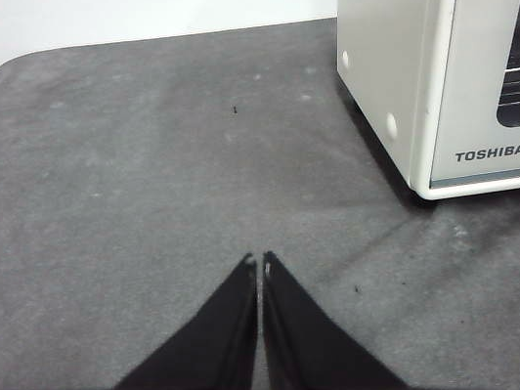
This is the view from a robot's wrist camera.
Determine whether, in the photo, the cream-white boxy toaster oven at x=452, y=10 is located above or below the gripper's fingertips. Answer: above
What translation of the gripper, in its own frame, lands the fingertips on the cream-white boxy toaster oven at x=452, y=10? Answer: right 9.1 centimetres, up 6.4 centimetres, forward 11.0 centimetres
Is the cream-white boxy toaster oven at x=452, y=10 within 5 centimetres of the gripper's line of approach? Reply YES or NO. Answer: NO
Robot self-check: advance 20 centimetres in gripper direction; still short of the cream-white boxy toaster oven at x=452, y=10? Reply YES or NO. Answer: NO
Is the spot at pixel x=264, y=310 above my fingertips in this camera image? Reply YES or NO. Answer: NO
